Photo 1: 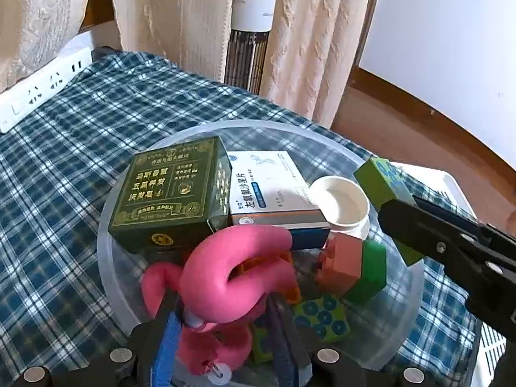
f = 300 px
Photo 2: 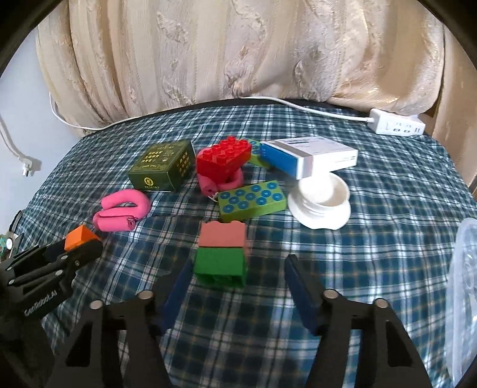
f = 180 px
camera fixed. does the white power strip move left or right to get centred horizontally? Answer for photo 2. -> left
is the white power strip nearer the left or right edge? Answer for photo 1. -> left
